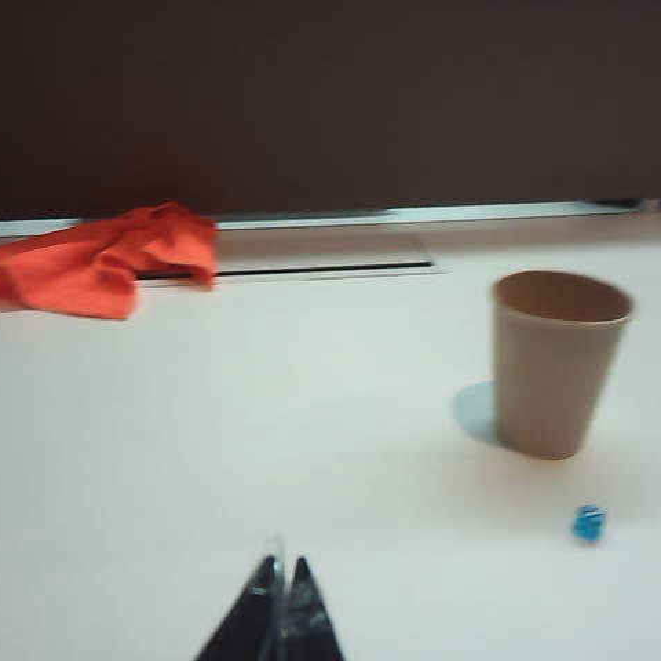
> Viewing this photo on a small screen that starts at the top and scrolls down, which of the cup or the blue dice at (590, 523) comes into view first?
the cup
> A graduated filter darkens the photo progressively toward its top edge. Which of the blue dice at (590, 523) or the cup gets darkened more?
the cup
